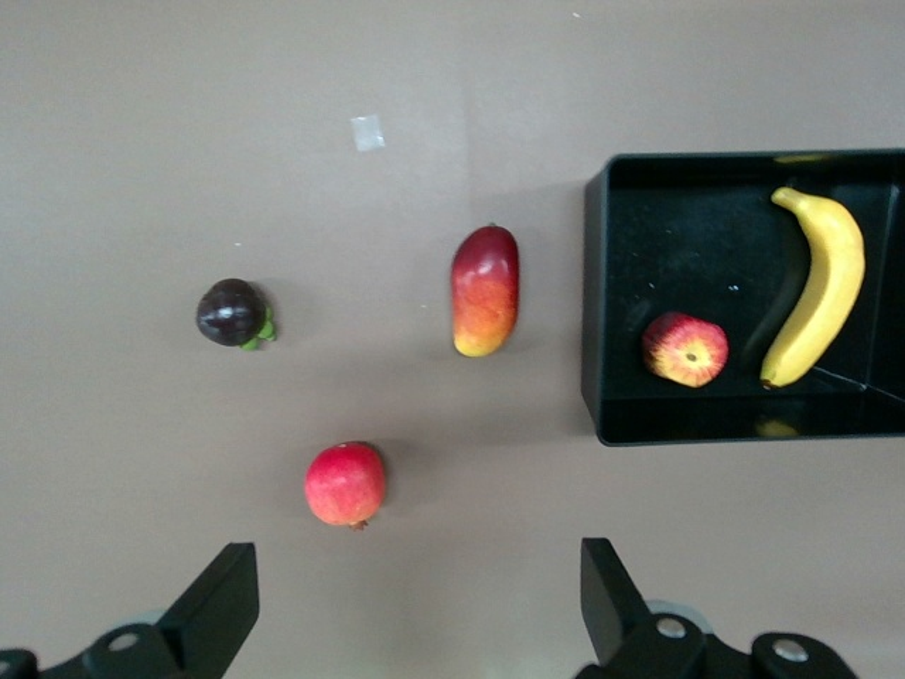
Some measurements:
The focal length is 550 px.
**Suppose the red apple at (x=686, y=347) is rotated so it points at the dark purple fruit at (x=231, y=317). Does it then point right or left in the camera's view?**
left

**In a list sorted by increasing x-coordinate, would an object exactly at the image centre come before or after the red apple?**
before

